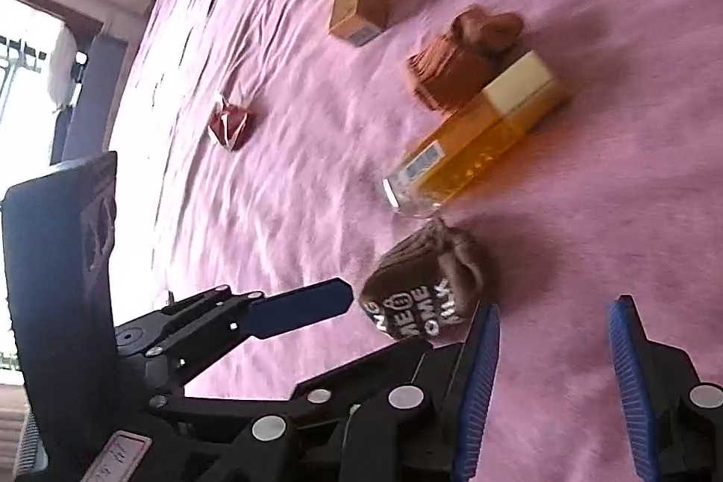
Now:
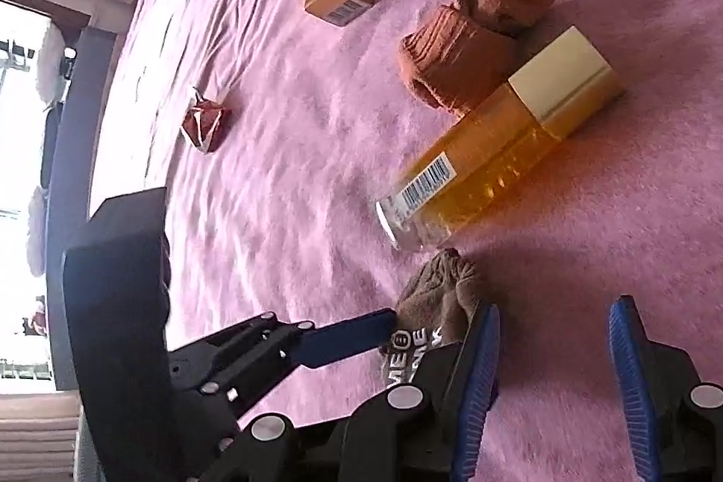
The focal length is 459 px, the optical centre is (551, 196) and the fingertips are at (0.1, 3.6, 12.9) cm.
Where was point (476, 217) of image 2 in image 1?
[459, 192]
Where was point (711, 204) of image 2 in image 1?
[625, 176]
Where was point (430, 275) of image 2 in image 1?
[425, 240]
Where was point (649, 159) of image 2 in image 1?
[583, 145]
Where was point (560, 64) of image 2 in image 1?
[522, 78]
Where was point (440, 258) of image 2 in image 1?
[434, 225]
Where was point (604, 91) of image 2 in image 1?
[553, 97]
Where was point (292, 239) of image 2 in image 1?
[309, 219]
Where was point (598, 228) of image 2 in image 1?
[545, 196]
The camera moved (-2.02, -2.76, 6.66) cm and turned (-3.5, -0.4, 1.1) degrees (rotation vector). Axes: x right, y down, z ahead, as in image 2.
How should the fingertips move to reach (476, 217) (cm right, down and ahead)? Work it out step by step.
In image 1: (459, 192)
Lens distortion: small
Without the rotation = (459, 192) rotated by (3.5, 0.4, -1.1) degrees = (462, 166)
Parallax in y = 166 − 217 = -51 px
Pixels from centre = 166 − 196 = -30 px
Depth = (focal length × move down − pixels from centre × move ahead) ÷ parallax = (459 × (-2.76) − (-30) × 6.66) ÷ (-51) = (-1266.84 − (-199.8)) ÷ (-51) = -1067.04 ÷ (-51) = 20.9 cm
Right of the camera = (x − centre x) × depth ÷ focal length = (476 − 551) × 20.9 ÷ 459 = -3.4 cm
Down from the camera = (y − centre y) × depth ÷ focal length = (217 − 196) × 20.9 ÷ 459 = 1.0 cm
Offset = (right, down, depth) − fingertips = (-3.4, 1.0, 20.9) − (0.1, 3.6, 12.9) = (-3.5, -2.6, 8.0) cm
Between the fingers? no
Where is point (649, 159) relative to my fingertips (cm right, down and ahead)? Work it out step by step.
In image 1: (583, 145)
Lens distortion: small
Without the rotation = (583, 145) rotated by (3.5, 0.4, -1.1) degrees = (585, 116)
Parallax in x = 585 − 649 = -64 px
Pixels from centre = 585 − 551 = 34 px
Depth = (focal length × move right − pixels from centre × move ahead) ÷ parallax = (459 × (-2.02) − 34 × 6.66) ÷ (-64) = (-927.18 − 226.44) ÷ (-64) = -1153.62 ÷ (-64) = 18.0 cm
Right of the camera = (x − centre x) × depth ÷ focal length = (649 − 551) × 18.0 ÷ 459 = 3.8 cm
Down from the camera = (y − centre y) × depth ÷ focal length = (159 − 196) × 18.0 ÷ 459 = -1.5 cm
Offset = (right, down, depth) − fingertips = (3.8, -1.5, 18.0) − (0.1, 3.6, 12.9) = (3.7, -5.1, 5.1) cm
Between the fingers? no
